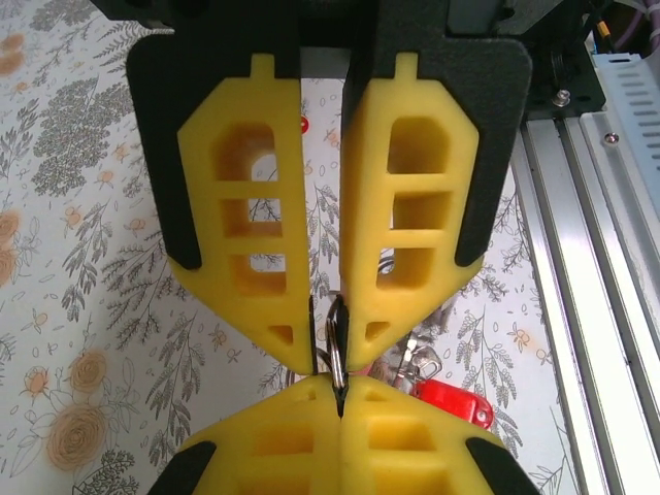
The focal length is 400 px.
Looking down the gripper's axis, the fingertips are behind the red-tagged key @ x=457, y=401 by 9.9 centimetres.
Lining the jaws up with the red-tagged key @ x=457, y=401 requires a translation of 6.9 centimetres right and 10.7 centimetres down.
